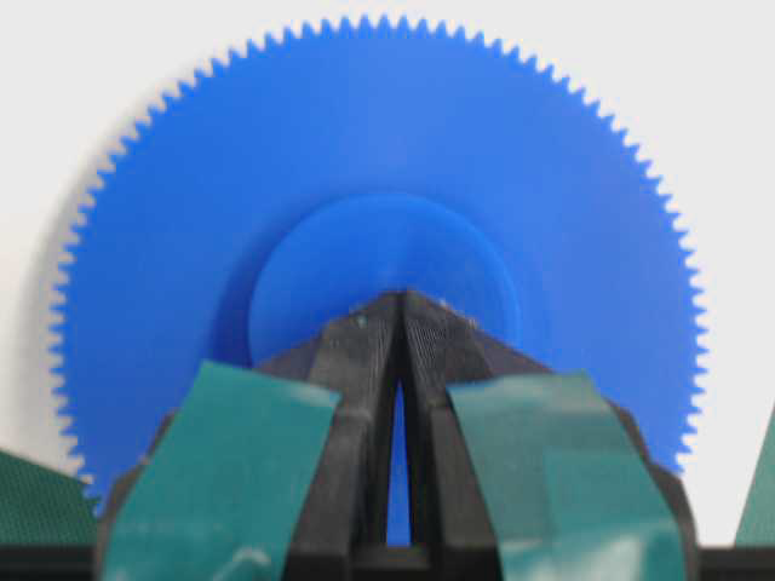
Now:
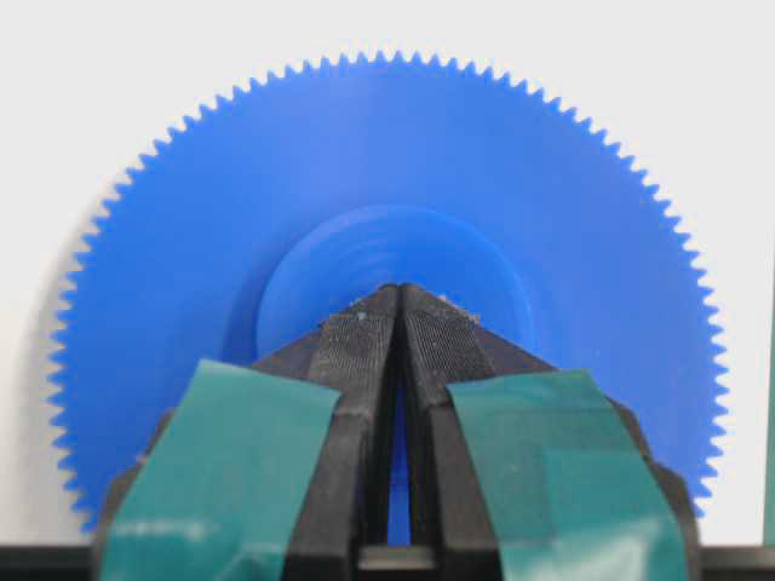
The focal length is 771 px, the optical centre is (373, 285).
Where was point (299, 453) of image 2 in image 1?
moved
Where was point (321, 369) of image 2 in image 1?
moved
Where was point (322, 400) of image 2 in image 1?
moved
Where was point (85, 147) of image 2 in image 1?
out of view
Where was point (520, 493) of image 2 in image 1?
on the gripper
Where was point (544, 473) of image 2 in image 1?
on the gripper
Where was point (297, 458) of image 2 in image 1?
moved
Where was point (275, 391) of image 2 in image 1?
moved
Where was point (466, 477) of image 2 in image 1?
on the gripper
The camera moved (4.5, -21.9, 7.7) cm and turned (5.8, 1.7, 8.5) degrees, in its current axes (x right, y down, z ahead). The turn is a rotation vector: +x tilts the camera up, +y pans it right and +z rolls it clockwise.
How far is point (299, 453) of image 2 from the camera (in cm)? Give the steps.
Same point in image 1: it moved, so can't triangulate
Estimated depth ≈ 7.5 cm
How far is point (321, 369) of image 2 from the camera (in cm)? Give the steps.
Same point in image 1: it moved, so can't triangulate
Estimated depth ≈ 10.4 cm
